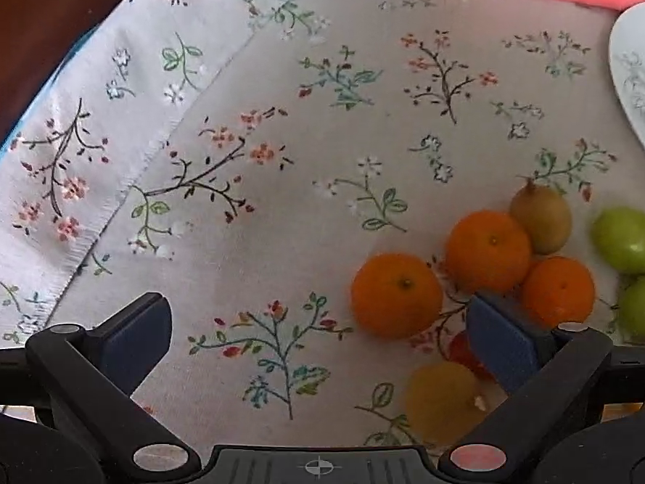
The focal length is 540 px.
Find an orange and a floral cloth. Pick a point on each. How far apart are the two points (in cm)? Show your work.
Orange: at (397, 296), depth: about 17.9 cm
Floral cloth: at (321, 75), depth: about 26.2 cm
Difference across the image: about 9.3 cm
Depth difference = 26.2 - 17.9 = 8.3 cm
Distance = sqrt(difference across the image^2 + depth difference^2) = sqrt(9.3^2 + 8.3^2) = 12.5 cm
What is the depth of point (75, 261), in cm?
19.8
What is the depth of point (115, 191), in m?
0.221
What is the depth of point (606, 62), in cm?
28.6
